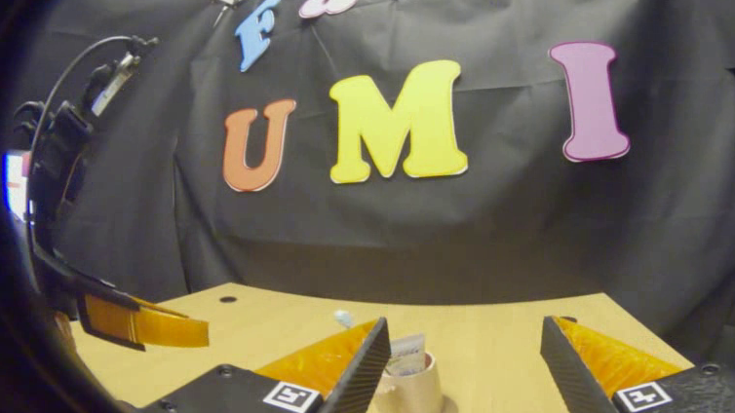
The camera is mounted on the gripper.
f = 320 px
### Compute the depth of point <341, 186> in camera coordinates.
Around 81.9 centimeters.

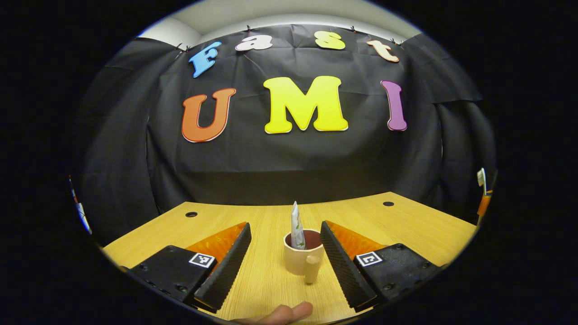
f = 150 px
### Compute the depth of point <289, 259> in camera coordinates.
Around 19.9 centimeters.

